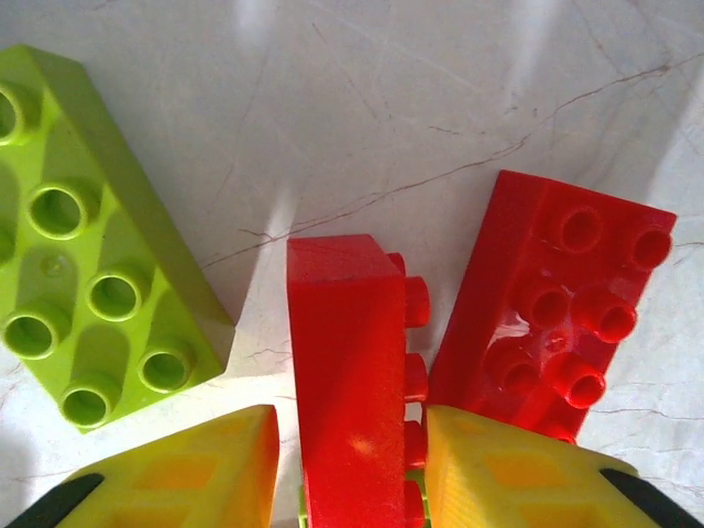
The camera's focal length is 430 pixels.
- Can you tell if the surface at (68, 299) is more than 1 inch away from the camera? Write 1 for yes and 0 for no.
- 1
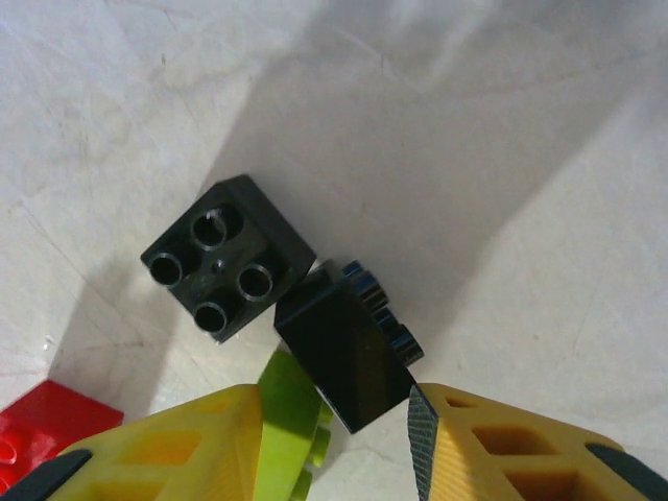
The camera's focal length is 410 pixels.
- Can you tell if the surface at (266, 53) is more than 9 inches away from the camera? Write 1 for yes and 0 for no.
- 0
